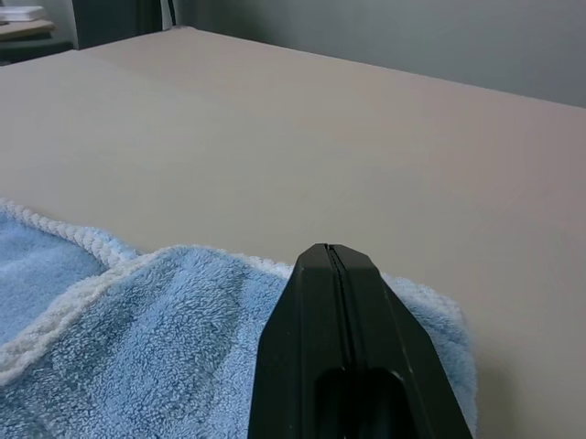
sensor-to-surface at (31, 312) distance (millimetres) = 132
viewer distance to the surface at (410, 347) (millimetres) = 62
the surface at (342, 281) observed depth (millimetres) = 73
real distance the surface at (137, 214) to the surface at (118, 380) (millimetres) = 133
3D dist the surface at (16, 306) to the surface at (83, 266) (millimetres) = 26
